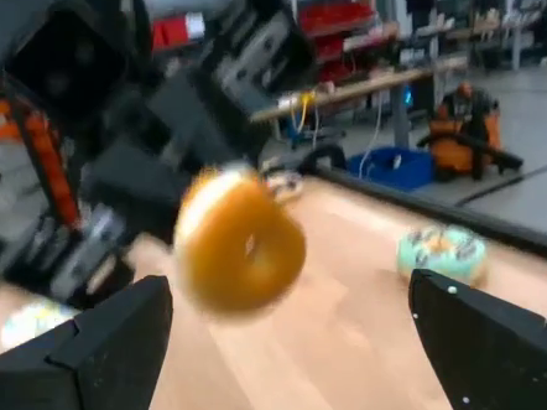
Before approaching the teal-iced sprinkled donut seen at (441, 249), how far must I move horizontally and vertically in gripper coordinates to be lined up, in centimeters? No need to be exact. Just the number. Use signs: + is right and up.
(+16, -10)
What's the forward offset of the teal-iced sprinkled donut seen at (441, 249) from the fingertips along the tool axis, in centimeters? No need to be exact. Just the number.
23
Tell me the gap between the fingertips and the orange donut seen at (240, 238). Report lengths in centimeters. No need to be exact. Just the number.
2
